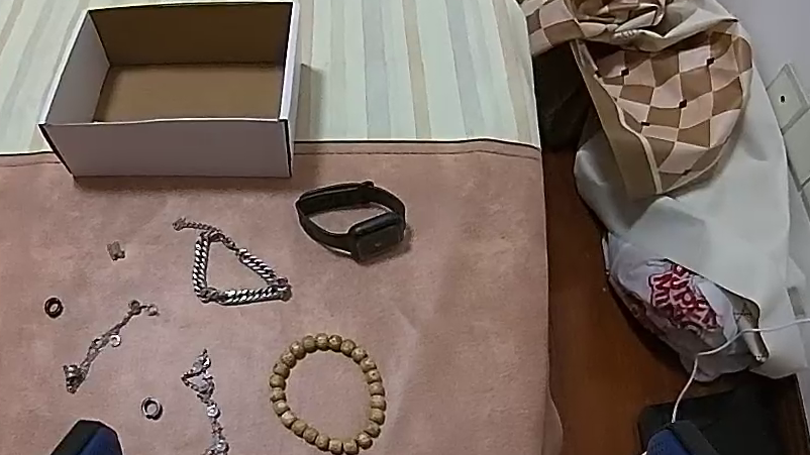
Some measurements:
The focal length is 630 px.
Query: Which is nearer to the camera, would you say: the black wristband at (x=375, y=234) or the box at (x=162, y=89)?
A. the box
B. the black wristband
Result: B
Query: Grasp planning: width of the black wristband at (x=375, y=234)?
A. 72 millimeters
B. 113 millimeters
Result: A
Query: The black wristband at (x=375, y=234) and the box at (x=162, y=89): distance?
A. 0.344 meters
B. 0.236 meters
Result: B
